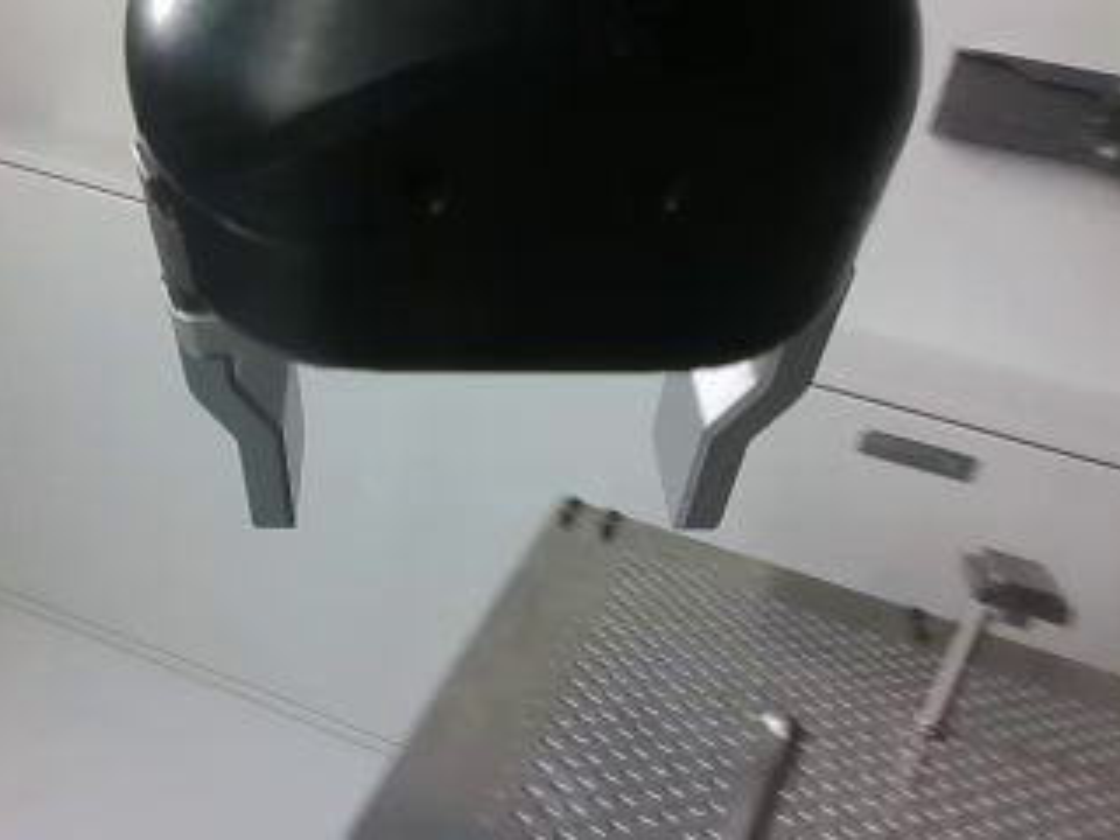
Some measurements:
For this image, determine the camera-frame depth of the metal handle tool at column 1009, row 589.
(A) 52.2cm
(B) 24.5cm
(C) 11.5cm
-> A
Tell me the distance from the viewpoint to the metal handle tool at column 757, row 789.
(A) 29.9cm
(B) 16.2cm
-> A
